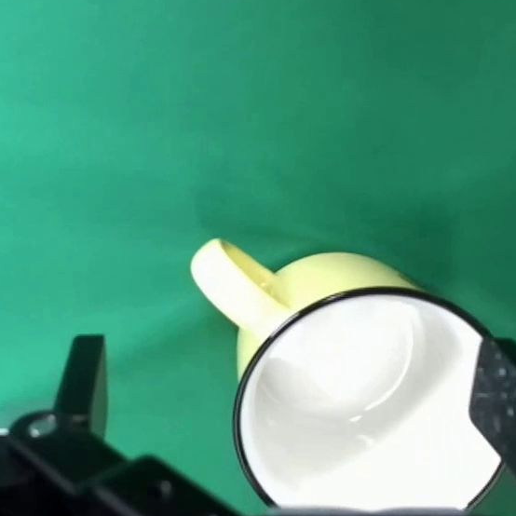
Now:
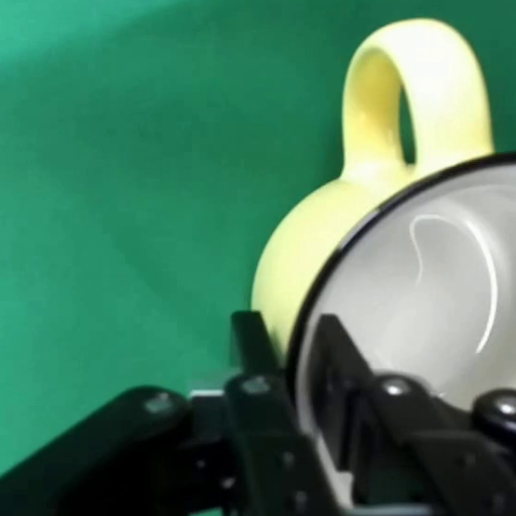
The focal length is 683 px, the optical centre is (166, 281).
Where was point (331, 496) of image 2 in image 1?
on the gripper
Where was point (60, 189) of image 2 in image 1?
hidden
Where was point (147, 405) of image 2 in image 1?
on the gripper
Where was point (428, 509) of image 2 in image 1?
on the gripper
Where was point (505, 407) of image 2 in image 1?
on the gripper
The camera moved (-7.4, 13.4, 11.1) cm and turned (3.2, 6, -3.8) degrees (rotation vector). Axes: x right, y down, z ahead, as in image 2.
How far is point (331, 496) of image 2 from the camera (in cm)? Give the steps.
In image 1: it moves with the camera, so can't triangulate
Estimated depth ≈ 9.1 cm
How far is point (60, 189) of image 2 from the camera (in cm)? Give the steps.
In image 1: hidden, so can't triangulate
Estimated depth ≈ 21.5 cm
